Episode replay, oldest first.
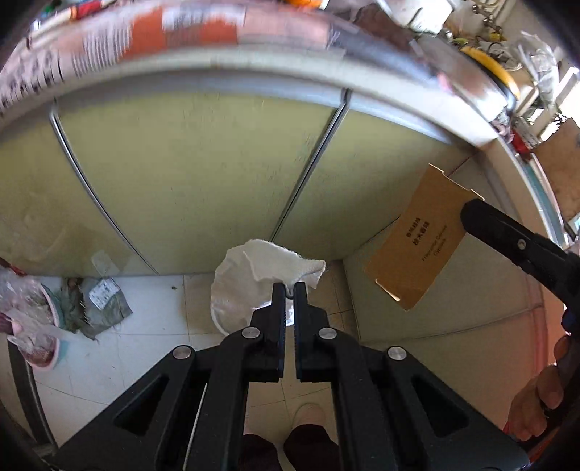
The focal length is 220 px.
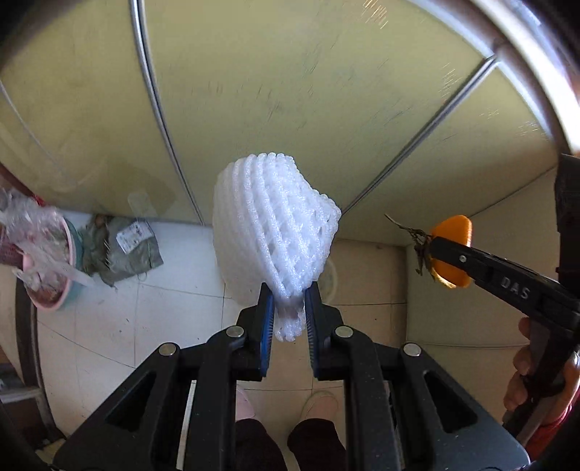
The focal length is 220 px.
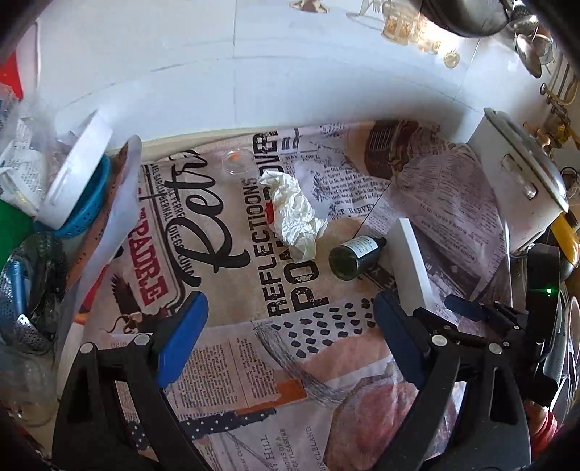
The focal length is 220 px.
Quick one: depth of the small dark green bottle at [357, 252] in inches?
8.8 in.
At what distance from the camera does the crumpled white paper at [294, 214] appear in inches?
9.9 in.
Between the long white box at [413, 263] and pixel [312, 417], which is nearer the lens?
Pixel [312, 417].
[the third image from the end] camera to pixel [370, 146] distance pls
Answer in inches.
12.6 in.
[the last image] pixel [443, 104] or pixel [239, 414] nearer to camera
Pixel [239, 414].
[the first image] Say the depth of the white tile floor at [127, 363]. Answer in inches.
19.8 in.
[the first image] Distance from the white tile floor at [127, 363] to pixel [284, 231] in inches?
27.3 in.
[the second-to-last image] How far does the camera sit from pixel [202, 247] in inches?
25.0 in.
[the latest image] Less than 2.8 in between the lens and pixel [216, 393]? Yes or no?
No.
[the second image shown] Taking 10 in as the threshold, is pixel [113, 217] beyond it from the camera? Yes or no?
Yes.
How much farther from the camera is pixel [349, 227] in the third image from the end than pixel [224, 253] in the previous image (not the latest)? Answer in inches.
18.9 in.
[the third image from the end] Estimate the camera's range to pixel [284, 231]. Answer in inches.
21.7 in.
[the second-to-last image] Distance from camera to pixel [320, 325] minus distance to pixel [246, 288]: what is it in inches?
-1.5 in.
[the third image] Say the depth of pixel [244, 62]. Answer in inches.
9.4 in.
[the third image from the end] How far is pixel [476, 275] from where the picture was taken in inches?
13.3 in.
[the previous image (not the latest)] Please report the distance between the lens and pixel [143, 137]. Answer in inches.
11.2 in.
